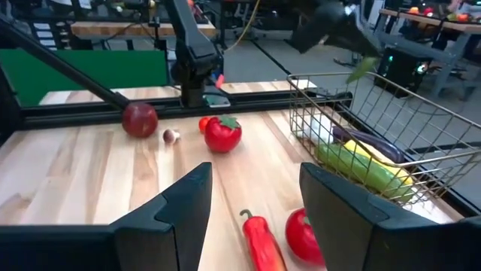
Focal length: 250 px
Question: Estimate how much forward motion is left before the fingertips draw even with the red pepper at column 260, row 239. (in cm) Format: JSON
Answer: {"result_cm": 12.9}

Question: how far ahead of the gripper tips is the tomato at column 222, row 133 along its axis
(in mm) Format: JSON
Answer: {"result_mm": 313}

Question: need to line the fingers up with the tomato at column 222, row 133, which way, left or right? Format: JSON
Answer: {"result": "left"}

